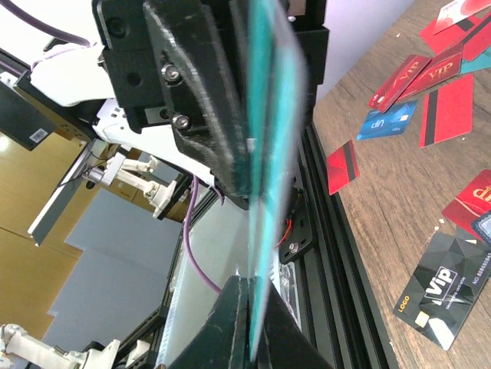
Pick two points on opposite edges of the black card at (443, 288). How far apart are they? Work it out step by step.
True span ≈ 8.5 cm
Endpoints: (420, 332), (468, 242)
Span in pixels = √((468 − 420)² + (332 − 242)²) = 102 px
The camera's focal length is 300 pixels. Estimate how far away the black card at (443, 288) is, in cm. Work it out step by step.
Distance from the camera = focal length × true span ÷ span in pixels = 300 × 8.5 ÷ 102 = 25.0 cm
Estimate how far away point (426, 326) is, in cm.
24.3
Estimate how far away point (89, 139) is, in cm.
44.6
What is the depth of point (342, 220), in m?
0.396
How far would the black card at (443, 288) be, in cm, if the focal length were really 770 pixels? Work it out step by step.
Distance from the camera = focal length × true span ÷ span in pixels = 770 × 8.5 ÷ 102 = 64.2 cm
